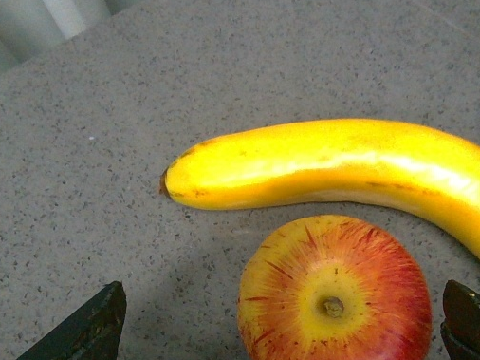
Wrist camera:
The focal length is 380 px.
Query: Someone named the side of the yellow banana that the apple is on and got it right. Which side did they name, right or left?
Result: Left
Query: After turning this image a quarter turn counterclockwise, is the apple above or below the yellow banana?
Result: Below
